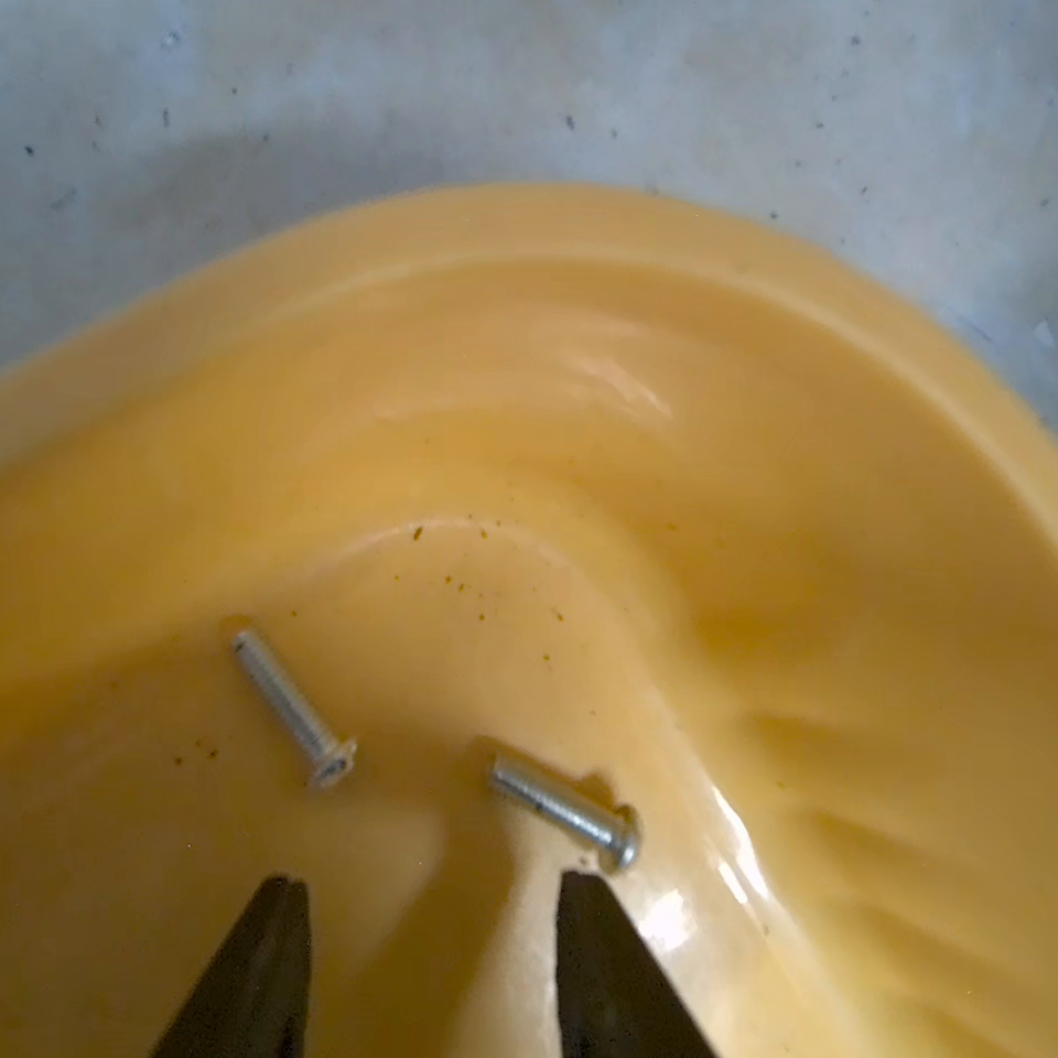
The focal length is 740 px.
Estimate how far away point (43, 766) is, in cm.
10.0
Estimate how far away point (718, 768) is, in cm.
10.8
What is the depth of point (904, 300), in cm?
12.8
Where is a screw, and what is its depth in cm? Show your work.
Location: (328, 752)
Edge pixels: (254, 630), (341, 777)
Size in pixels = sqrt((341 - 254)^2 + (777 - 630)^2) = 171 px
Actual size: about 2.3 cm
Depth = focal length * actual size / size in pixels = 740 * 2.3 / 171 = 10.0 cm
